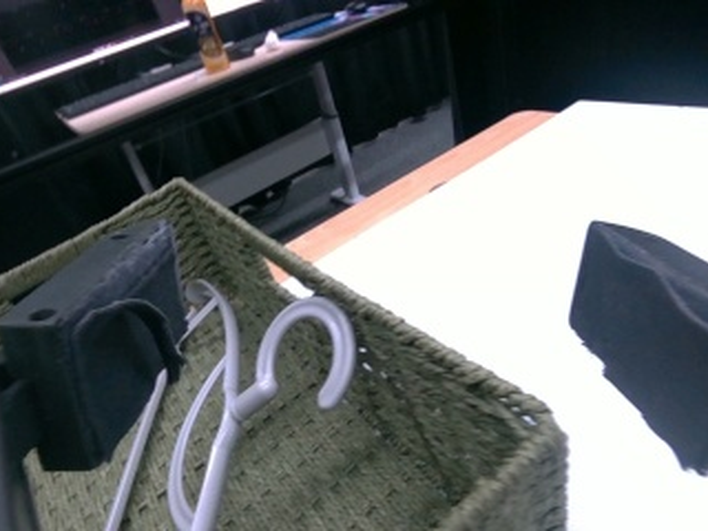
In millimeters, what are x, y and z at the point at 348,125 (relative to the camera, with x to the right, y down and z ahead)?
(-29, -715, 2445)

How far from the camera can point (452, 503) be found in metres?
0.24

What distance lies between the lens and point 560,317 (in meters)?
0.34

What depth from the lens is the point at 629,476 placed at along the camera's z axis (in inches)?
9.48

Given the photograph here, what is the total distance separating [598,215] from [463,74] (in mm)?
1219

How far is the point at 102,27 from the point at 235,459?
157.8 cm

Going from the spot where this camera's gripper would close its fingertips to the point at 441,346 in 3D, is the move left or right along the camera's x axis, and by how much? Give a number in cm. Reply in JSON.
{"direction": "right", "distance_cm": 2.4}

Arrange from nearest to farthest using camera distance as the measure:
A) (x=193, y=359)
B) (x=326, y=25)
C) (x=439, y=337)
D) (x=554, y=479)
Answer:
(x=554, y=479) < (x=439, y=337) < (x=193, y=359) < (x=326, y=25)

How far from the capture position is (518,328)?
34.3 centimetres

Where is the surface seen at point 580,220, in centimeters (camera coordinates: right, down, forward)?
(20.4, -4.1, 43.5)

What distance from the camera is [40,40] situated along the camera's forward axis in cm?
137.0

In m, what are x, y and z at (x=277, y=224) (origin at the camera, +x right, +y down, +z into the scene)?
(-0.334, -0.179, 2.094)

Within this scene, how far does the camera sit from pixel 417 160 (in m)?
2.28

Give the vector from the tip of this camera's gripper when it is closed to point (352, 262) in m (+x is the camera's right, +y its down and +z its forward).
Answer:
(-0.009, -0.005, 0.361)

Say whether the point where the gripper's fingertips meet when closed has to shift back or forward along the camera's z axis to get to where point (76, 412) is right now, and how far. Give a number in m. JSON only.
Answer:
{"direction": "back", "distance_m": 0.043}

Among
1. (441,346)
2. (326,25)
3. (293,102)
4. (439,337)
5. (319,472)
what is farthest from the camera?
(293,102)

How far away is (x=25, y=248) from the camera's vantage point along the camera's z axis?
58.26 inches

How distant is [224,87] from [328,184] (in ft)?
4.17

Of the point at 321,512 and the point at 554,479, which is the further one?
the point at 321,512

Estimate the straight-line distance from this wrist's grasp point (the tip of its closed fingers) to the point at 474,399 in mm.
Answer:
77

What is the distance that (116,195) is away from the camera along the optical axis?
155.9 cm

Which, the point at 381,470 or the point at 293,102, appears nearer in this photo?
the point at 381,470

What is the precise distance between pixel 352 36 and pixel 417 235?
3.145ft

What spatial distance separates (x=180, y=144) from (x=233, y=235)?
1.50m

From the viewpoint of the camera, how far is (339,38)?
123.2 cm

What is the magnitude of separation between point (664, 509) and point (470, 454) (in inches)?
4.35

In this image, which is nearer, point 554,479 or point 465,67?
point 554,479
